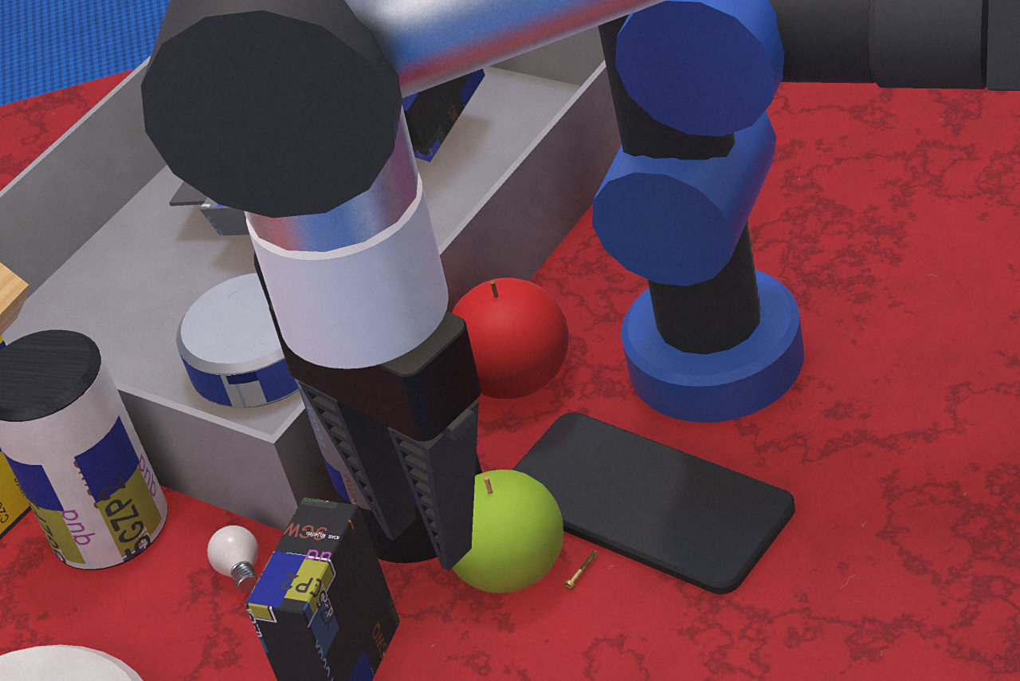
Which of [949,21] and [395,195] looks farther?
[949,21]

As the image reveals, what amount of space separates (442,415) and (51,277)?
0.568m

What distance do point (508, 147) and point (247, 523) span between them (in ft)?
1.078

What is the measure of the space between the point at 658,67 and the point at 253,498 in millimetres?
341

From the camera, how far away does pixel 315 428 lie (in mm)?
1013

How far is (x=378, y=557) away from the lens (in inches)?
41.73

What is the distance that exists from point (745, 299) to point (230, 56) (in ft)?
1.514

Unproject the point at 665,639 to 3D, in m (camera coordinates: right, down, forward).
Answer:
(0.075, 0.144, 0.987)

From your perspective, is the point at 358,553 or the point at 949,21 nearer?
the point at 949,21

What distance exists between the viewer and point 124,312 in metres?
1.249

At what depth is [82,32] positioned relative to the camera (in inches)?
129.40

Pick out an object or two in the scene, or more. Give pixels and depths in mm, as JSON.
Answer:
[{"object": "bolt", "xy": [579, 572], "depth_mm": 1023}, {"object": "can", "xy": [76, 450], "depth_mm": 1034}]

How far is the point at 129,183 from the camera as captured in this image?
1.331 m

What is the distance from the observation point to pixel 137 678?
101.3 centimetres

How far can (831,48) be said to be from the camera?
882 mm

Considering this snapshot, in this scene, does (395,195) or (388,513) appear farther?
(388,513)

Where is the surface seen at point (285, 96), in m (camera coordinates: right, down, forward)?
(-0.074, -0.080, 0.670)

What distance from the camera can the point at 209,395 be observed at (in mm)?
1162
